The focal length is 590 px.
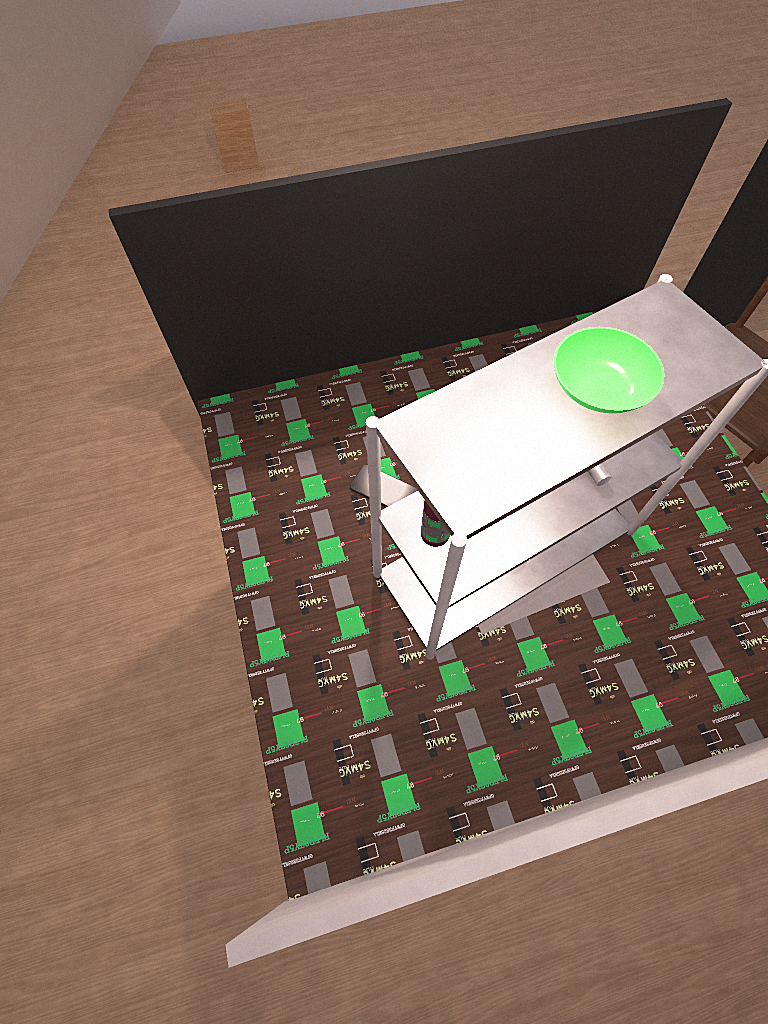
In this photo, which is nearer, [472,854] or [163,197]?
[472,854]

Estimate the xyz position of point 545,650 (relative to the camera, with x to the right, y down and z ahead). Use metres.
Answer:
(0.310, 0.266, 1.139)

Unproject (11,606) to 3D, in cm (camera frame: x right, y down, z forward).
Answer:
(-136.7, 34.7, 217.5)

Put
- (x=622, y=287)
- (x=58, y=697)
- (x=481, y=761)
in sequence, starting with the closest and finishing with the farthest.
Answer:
(x=481, y=761) → (x=622, y=287) → (x=58, y=697)

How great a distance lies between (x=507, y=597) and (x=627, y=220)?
0.886m

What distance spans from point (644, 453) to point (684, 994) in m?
1.606

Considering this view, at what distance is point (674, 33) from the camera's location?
13.507 feet

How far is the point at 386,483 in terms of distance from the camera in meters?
1.305

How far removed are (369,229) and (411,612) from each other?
75.2 cm

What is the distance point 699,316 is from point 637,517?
0.462 metres

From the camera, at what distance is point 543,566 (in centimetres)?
120.4

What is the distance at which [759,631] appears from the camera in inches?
45.49

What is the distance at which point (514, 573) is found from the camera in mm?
1197

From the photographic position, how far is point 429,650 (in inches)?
42.47

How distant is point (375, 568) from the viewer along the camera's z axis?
1.168m

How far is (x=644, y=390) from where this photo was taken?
760mm

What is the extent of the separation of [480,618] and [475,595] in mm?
48

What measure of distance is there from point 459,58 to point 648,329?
165.04 inches

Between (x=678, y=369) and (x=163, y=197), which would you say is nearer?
(x=678, y=369)

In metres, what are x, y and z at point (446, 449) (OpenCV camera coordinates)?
(0.078, -0.078, 0.740)

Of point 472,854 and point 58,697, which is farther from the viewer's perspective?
point 58,697

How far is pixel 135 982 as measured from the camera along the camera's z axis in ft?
5.438

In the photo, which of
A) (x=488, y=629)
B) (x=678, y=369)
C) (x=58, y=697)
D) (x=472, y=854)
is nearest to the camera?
(x=472, y=854)
